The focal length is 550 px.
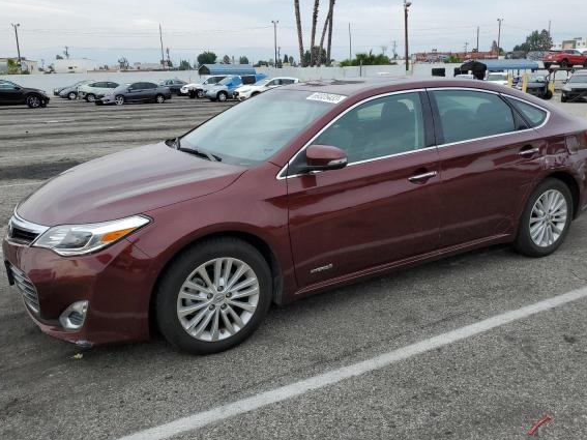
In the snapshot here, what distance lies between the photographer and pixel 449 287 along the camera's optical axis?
429 cm

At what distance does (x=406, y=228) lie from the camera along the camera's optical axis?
3.92 m

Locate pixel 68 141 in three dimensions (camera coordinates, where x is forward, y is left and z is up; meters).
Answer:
(13.52, 5.51, 1.93)

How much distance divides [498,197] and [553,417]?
2039mm

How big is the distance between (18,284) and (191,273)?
1.07 m

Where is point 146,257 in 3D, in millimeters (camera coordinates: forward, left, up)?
(2987, 793, -201)

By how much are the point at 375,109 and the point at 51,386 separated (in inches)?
106

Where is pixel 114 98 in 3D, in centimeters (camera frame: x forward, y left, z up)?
(3103, 1009, 682)

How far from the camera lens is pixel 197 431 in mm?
2674

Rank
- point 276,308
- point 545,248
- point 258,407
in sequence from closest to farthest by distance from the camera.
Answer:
point 258,407 < point 276,308 < point 545,248

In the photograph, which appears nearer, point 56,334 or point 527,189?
point 56,334

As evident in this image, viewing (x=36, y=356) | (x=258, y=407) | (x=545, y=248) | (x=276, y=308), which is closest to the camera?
(x=258, y=407)

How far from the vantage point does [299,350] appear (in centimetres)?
341

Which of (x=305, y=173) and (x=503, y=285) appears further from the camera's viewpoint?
(x=503, y=285)

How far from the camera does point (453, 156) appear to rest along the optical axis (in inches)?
161

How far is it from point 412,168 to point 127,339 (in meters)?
2.19

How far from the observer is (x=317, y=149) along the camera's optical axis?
341cm

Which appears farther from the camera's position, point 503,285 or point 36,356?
point 503,285

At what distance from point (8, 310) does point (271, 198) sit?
2.17 m

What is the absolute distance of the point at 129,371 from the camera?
3.21 metres

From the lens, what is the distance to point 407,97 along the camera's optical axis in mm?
4085

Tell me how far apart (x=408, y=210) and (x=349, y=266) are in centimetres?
59

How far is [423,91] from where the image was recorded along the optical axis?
4156mm
